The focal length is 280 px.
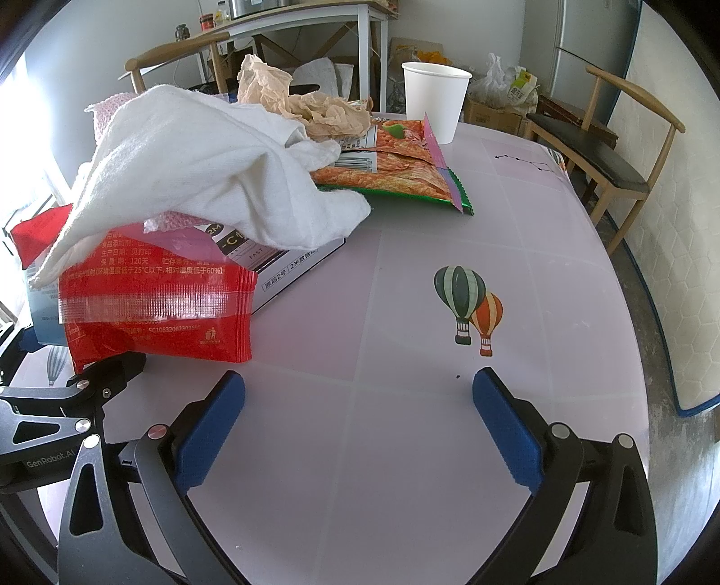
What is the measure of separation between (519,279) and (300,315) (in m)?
0.130

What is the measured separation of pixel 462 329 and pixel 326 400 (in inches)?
2.91

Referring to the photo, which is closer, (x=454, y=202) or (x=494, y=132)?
(x=454, y=202)

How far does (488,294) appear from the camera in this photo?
14.2cm

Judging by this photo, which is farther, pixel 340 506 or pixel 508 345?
pixel 508 345

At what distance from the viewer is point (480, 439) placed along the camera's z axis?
0.325 feet

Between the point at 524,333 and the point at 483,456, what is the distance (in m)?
0.068

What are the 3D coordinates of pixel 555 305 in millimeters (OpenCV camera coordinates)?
(121, 5, 137)

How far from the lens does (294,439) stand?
102 mm

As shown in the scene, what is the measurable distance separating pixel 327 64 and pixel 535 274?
1.607 meters

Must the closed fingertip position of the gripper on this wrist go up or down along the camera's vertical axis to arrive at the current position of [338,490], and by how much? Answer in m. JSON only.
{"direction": "down", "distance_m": 0.040}

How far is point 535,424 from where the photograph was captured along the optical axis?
6.1 cm

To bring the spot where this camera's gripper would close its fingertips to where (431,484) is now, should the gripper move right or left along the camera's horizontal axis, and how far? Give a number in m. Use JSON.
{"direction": "right", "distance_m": 0.029}

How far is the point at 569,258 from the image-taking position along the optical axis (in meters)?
0.160

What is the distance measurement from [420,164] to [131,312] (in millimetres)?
195

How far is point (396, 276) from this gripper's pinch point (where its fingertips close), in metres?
0.056

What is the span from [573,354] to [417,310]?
96mm

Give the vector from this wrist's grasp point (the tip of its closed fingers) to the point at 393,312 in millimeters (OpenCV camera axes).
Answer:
(16, -29, 8)

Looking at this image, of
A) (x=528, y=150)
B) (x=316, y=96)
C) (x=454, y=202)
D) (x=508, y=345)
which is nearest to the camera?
(x=508, y=345)

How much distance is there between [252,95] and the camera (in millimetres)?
162

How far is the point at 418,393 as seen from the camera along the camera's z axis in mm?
113

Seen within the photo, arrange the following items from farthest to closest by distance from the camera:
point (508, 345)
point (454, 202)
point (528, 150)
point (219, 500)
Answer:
point (528, 150), point (454, 202), point (508, 345), point (219, 500)

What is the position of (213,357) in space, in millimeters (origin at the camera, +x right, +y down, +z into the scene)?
(-62, 26, 105)

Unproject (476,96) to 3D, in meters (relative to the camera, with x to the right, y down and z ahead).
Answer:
(0.614, -1.042, 1.054)

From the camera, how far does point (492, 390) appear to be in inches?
3.38

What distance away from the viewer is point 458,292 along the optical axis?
0.143 meters

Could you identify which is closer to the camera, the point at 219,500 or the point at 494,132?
the point at 219,500
